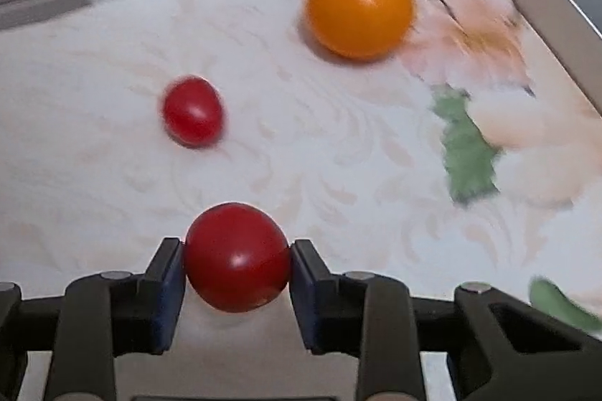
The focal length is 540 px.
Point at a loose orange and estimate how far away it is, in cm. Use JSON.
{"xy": [359, 11], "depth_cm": 26.2}
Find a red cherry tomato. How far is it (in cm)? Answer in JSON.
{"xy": [237, 259], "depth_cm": 13.0}
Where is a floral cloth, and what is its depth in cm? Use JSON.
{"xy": [514, 144], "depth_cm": 24.2}
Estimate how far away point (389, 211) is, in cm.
22.8
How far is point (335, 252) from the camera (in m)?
0.219
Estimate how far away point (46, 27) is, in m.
0.332
